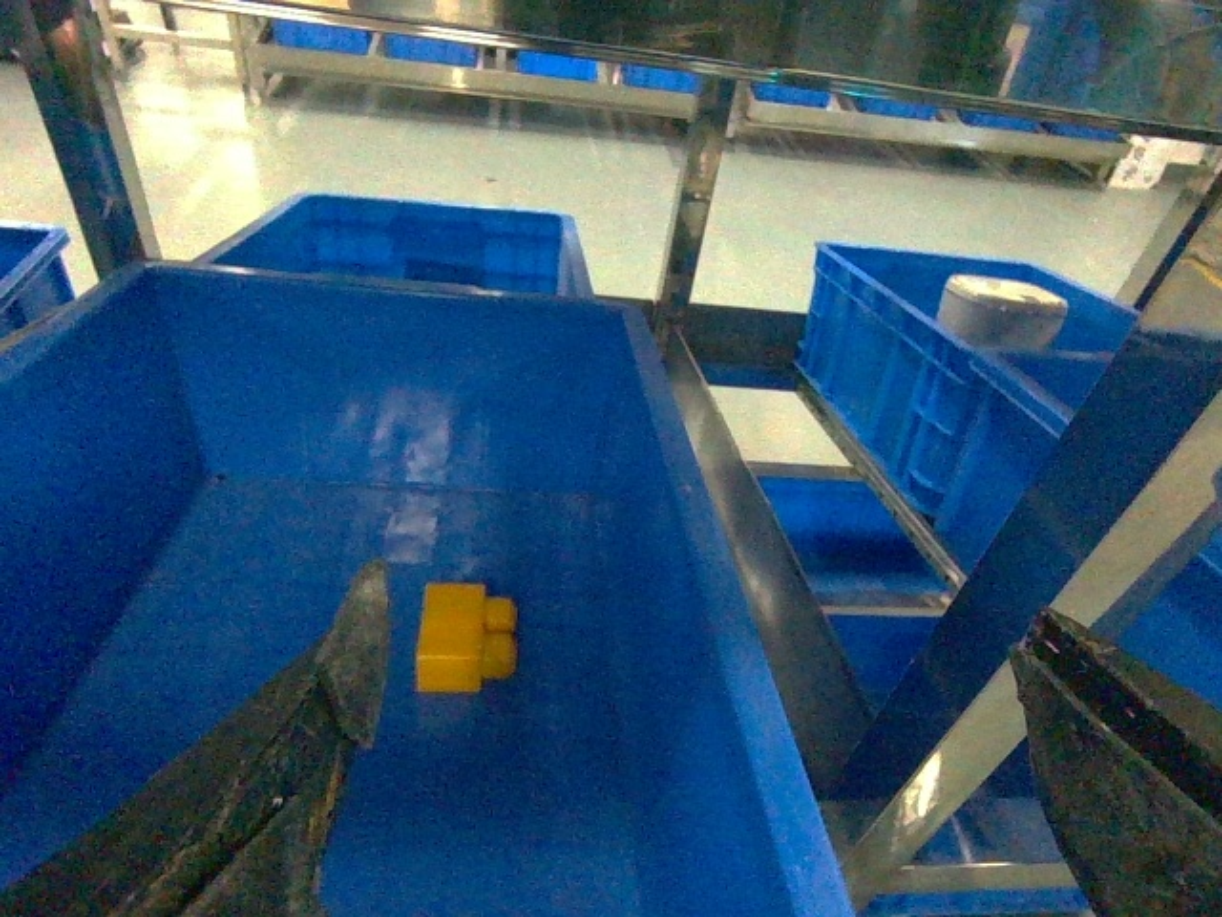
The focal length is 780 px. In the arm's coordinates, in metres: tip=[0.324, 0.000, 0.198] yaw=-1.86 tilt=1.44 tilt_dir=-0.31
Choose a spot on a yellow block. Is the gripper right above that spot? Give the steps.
Yellow block: at (463, 637)
Going straight down, the gripper lands: below the image
Offset right in the image ≈ -0.071 m
Offset up in the image ≈ 0.232 m
Image right, in the arm's axes = (cos(yaw), sin(yaw)) = (cos(-1.86), sin(-1.86)) = (-0.285, -0.958)
Image up, in the arm's axes = (-sin(yaw), cos(yaw)) = (0.958, -0.285)
Move = offset right × image right + offset up × image up = -0.071 × (-0.285, -0.958) + 0.232 × (0.958, -0.285) = (0.242, 0.002) m
Goal = tip + move = (0.324, 0.000) + (0.242, 0.002) = (0.566, 0.002) m
Length of the move = √(0.242² + 0.002²) = 0.242 m
Lined up (within 0.02 m)? 0.242 ≥ 0.02, so no
